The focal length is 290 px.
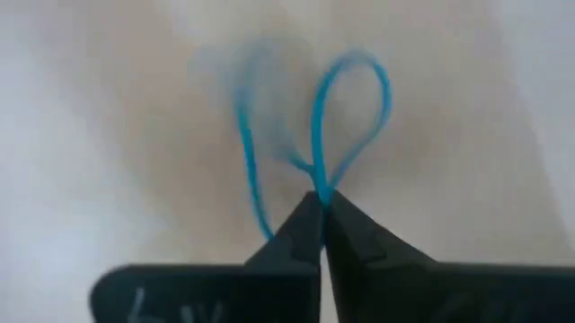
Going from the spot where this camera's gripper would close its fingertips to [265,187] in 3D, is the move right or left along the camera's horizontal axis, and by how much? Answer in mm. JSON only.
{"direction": "left", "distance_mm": 19}

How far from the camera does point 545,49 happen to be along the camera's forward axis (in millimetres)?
97

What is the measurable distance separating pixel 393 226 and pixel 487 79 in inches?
2.48

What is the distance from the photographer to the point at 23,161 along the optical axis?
11.2 cm

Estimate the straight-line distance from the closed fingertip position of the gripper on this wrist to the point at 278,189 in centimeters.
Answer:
1.6

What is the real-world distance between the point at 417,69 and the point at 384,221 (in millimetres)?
58

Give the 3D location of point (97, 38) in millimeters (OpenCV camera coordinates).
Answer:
(-65, -42, 99)

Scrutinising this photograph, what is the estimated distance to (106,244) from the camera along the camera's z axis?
122mm

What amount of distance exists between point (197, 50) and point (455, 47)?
0.09 m

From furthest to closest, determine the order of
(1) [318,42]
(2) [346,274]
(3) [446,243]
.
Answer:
(3) [446,243] > (1) [318,42] > (2) [346,274]

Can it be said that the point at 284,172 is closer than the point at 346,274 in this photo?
No

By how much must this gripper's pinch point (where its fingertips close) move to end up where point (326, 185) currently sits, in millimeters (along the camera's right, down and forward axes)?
(4, -9, 4)

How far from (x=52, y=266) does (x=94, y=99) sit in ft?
0.26

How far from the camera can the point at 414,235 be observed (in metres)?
0.12

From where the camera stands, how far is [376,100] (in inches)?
4.07

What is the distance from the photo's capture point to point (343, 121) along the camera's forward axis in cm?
10.6

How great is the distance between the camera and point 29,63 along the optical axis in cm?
10.2

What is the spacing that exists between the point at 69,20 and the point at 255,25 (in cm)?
6.3

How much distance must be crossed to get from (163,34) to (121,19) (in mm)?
15

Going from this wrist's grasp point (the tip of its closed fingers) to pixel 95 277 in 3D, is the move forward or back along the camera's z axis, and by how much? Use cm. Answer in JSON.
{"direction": "forward", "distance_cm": 1.8}

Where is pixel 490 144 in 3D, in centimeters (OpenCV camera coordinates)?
(7.5, -0.6, 10.7)

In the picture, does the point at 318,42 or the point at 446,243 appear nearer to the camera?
the point at 318,42

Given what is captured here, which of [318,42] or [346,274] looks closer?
[346,274]

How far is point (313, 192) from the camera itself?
0.352 feet

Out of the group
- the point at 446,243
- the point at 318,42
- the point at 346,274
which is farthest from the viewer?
the point at 446,243

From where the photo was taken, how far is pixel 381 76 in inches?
3.98

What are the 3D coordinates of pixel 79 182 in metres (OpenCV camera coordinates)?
(-0.082, 0.009, 0.114)
